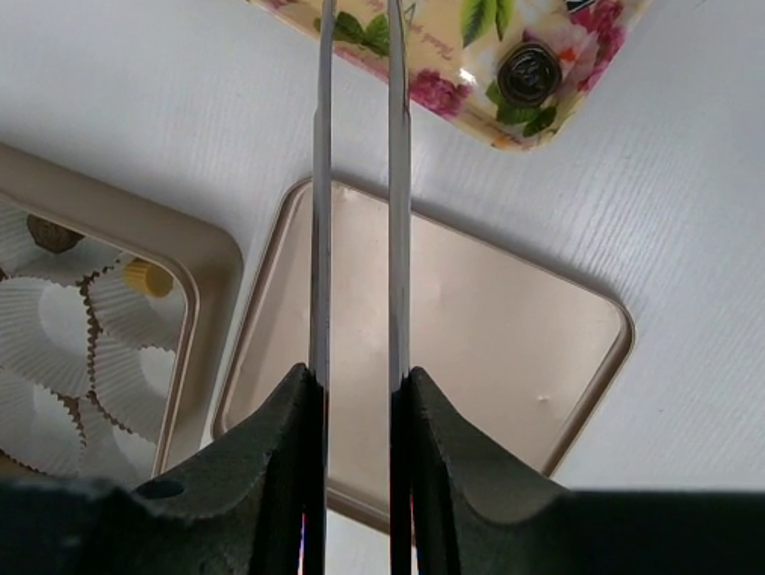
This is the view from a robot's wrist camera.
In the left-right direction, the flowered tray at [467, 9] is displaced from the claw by four centimetres right.
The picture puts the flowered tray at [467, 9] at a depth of twenty-five centimetres.
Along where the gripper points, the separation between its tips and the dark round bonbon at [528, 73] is fifteen centimetres.
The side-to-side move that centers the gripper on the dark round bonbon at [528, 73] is seven centimetres right.
